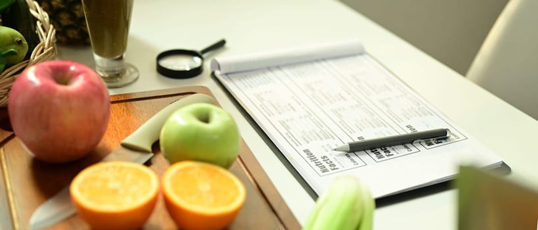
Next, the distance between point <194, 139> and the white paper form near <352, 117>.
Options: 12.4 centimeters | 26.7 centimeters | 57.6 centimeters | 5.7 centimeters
26.7 centimeters
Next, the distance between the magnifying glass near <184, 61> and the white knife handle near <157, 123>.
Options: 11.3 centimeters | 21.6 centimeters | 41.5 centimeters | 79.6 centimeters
21.6 centimeters
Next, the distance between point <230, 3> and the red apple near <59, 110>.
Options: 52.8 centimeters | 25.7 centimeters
52.8 centimeters
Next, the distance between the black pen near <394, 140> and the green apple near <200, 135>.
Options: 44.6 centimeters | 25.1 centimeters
25.1 centimeters
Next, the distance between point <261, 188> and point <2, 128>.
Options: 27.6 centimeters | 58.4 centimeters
27.6 centimeters
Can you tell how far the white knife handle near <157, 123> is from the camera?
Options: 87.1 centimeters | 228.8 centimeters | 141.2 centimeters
87.1 centimeters
